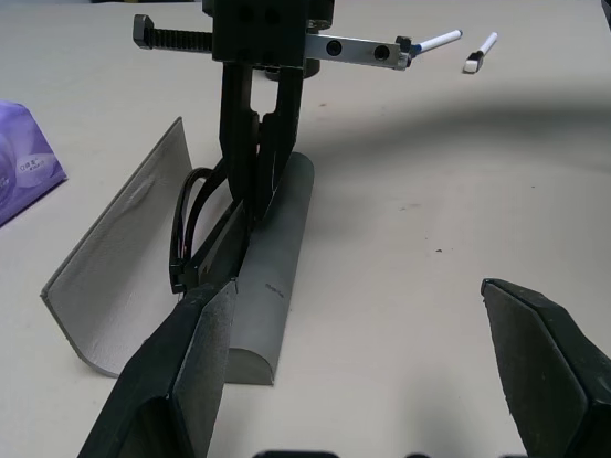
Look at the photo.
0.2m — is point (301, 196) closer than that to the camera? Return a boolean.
False
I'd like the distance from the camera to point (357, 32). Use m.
Maybe 0.570m.
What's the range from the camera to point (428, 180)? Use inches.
It's about 11.2in away.
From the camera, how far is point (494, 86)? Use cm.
Roughly 38.7cm.
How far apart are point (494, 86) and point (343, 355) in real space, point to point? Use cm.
Somewhere around 31.2cm.
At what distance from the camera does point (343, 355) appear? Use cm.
Maybe 18.7cm.
